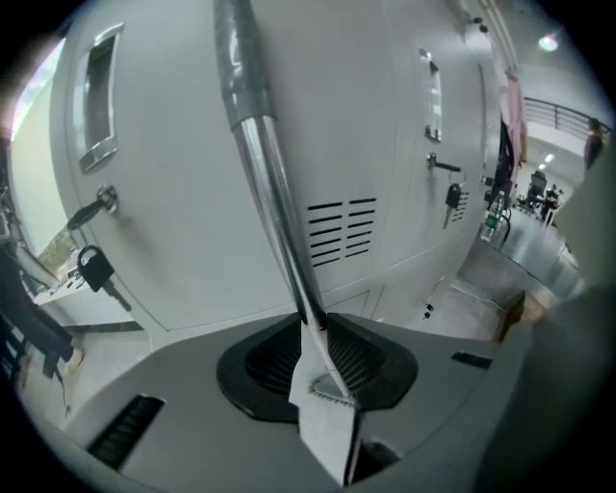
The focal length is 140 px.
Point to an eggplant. No eggplant in view
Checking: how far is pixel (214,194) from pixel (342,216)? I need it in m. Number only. 0.094
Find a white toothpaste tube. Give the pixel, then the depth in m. Not in frame
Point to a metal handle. (274,194)
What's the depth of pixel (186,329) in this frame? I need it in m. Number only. 0.117
